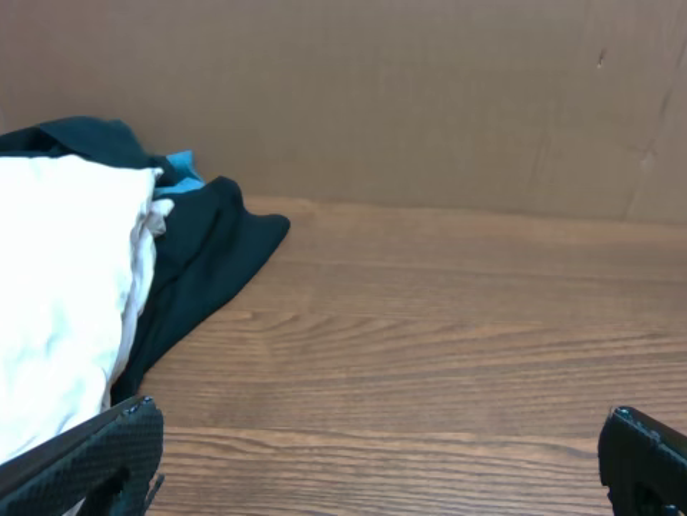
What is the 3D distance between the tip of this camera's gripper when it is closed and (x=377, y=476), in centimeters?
20.1

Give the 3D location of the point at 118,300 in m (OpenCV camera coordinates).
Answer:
(-0.144, 0.027, 0.311)

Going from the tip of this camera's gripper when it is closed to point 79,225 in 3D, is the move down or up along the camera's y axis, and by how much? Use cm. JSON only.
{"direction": "up", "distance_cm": 5.7}

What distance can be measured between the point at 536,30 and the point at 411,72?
0.490 ft

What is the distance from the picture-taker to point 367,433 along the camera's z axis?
0.298m

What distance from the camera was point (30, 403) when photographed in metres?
0.238

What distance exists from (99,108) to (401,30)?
36.9 centimetres

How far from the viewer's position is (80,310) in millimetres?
293

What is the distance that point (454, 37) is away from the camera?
1.711 feet

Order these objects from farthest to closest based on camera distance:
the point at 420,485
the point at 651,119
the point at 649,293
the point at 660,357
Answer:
1. the point at 651,119
2. the point at 649,293
3. the point at 660,357
4. the point at 420,485

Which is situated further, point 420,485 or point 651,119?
point 651,119

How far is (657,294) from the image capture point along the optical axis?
0.454 m

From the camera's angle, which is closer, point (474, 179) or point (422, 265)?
point (422, 265)

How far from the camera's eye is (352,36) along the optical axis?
52.6 cm

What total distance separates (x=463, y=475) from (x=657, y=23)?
547mm

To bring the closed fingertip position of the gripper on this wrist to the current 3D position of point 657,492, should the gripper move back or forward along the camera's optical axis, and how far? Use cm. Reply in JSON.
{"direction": "back", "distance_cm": 2.2}

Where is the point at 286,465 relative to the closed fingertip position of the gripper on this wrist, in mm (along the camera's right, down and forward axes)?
(-40, 88, 183)

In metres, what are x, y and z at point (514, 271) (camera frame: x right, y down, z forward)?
(0.183, 0.015, 0.483)

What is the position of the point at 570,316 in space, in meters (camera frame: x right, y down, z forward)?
(0.212, 0.054, 0.416)

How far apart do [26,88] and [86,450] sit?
0.635 m

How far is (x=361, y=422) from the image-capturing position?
306mm

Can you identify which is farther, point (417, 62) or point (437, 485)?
point (417, 62)

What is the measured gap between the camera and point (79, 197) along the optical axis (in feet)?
1.225

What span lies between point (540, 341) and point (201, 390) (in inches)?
10.70

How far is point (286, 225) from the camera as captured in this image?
1.733ft

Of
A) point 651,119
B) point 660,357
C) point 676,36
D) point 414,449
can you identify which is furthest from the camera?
point 651,119

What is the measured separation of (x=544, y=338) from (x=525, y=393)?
7.3cm
